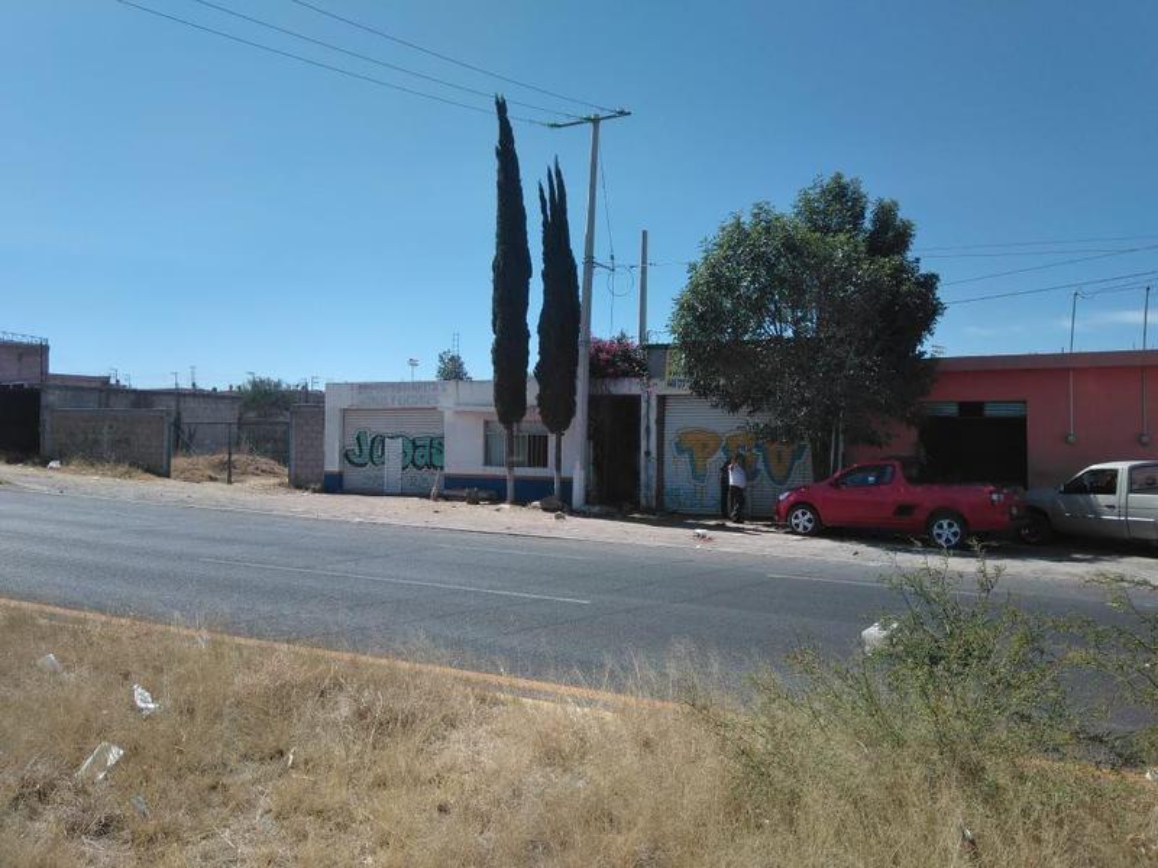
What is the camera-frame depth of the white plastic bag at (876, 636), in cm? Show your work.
Opposite edges: (861, 646), (898, 625)
True size parallel to the image plane ≈ 23.2 cm
Size in the image = √((898 − 861)² + (646 − 625)²) = 43 px
Focal length ≈ 930 px
Distance = focal length × true size ÷ size in the image = 930 × 23.2 ÷ 43 = 501.8 cm
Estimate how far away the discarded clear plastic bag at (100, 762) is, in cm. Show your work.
Opposite edges: (115, 744), (84, 781)
True size parallel to the image plane ≈ 23.1 cm
Size in the image = √((115 − 84)² + (781 − 744)²) = 48 px
Distance = focal length × true size ÷ size in the image = 930 × 23.1 ÷ 48 = 447.6 cm
